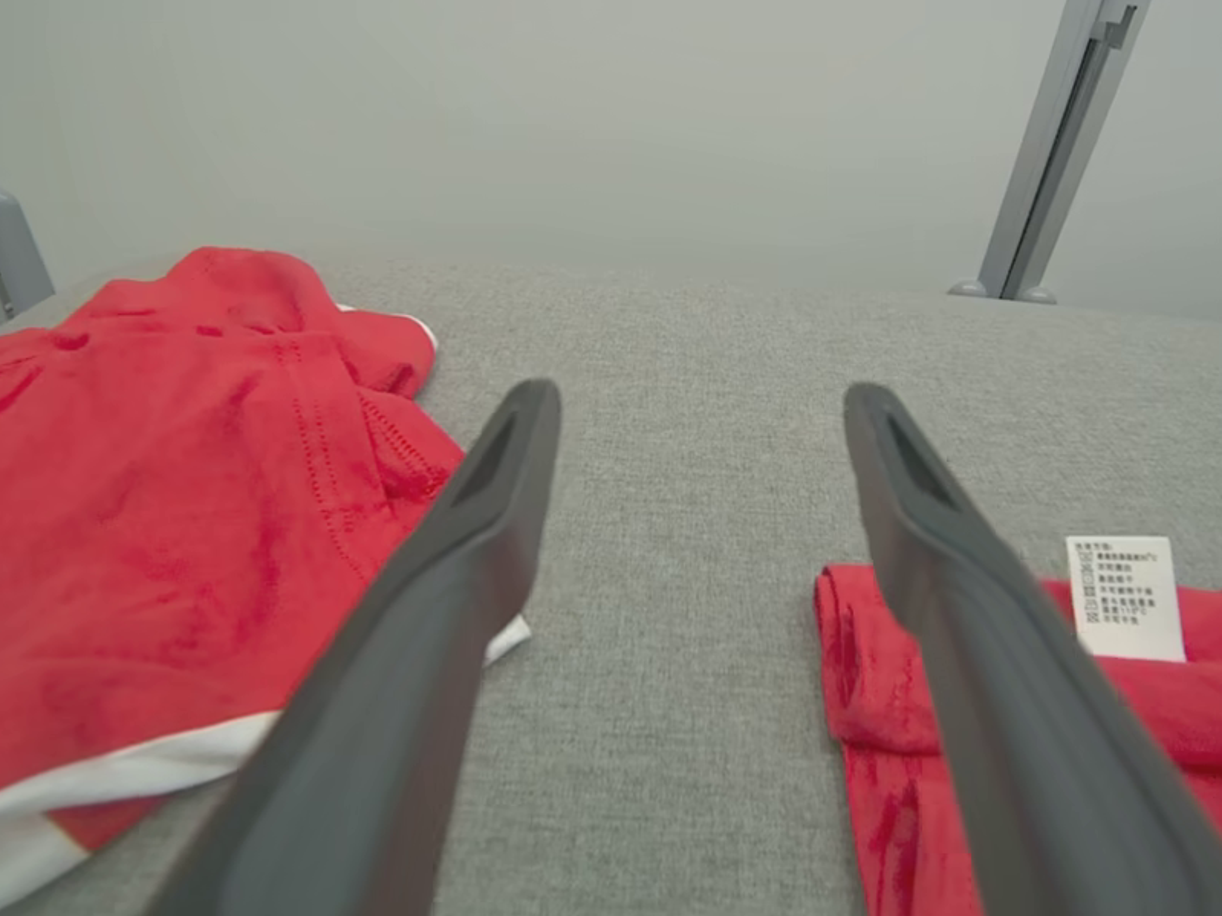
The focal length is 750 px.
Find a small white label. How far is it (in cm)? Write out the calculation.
Location: (1117, 569)
Opposite edges: (1117, 537), (1132, 656)
Size in the image = √((1132 - 1117)² + (656 - 537)²) = 120 px
Actual size ≈ 3.1 cm
Depth = focal length × actual size / size in the image = 750 × 3.1 / 120 = 19.4 cm
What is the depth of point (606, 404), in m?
0.300
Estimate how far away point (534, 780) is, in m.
0.177
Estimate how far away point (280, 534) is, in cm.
21.4
